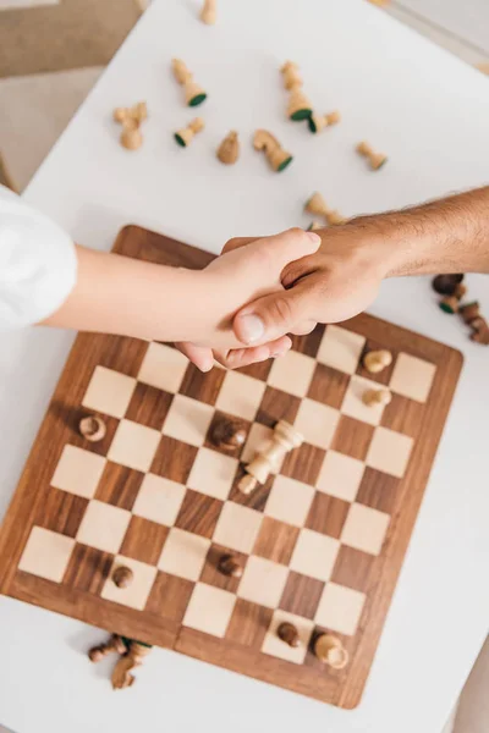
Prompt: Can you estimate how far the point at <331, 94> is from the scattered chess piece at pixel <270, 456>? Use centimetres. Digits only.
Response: 35.1

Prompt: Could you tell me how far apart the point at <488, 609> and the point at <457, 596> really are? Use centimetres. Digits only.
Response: 3.3

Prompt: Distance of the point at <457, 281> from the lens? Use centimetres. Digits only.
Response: 97.2

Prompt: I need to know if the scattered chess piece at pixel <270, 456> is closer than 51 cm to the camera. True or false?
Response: False.

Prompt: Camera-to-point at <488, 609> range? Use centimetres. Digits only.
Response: 96.6

